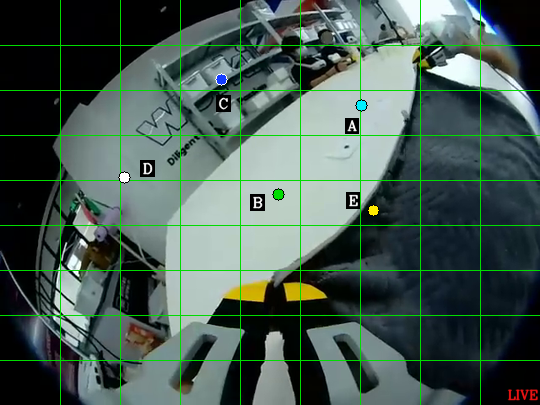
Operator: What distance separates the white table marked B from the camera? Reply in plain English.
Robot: The range from the camera to the white table marked B is 12.9 in.
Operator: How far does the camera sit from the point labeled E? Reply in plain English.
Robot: In this image, the depth of the point labeled E is roughly 7.1 in.
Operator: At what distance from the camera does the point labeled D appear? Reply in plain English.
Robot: The point labeled D is at a depth of 66.0 in.
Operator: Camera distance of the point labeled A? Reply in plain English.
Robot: The point labeled A lies at roughly 15.3 in from the camera.
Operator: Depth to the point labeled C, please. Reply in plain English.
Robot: Seen from the camera, the point labeled C lies at a depth of 59.6 in.
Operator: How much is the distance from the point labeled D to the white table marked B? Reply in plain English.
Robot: The distance from the point labeled D to the white table marked B is 92.5 in.
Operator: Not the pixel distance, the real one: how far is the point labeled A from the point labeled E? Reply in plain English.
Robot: The 3D distance between the point labeled A and the point labeled E comes to 14.2 in.
